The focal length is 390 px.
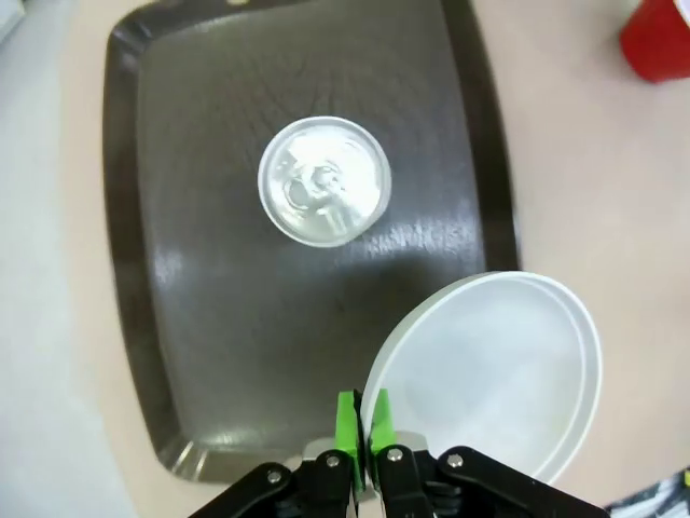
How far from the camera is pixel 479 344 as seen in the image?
177 mm

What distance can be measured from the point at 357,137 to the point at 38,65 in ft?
0.949

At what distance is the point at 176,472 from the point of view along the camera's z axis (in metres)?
0.277

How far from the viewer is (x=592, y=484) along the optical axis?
0.310 metres

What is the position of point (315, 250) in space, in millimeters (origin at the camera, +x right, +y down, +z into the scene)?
(-15, -11, 266)

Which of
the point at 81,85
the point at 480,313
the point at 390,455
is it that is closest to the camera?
the point at 390,455

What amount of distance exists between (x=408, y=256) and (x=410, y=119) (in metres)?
0.096

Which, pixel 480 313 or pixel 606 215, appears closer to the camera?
pixel 480 313

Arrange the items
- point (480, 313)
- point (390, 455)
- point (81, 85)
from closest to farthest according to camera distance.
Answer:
1. point (390, 455)
2. point (480, 313)
3. point (81, 85)

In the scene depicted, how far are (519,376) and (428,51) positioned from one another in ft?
0.746

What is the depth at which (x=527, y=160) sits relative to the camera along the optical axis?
10.45 inches

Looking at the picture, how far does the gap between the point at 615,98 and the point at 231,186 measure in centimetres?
33.8

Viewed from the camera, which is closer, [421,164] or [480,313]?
[480,313]

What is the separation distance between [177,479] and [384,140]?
313 millimetres

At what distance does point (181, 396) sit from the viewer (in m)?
0.270

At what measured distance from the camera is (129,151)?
0.251m

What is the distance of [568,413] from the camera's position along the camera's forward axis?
0.184m

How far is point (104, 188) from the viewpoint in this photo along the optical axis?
25.4 centimetres

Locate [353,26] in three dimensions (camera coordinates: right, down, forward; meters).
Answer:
(0.012, -0.175, 0.247)

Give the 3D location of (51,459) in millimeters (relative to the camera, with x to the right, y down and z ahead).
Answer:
(-271, 182, 268)

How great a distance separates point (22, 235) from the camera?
24.9 cm

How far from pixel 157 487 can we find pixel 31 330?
171 mm

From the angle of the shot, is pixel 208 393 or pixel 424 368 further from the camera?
pixel 208 393
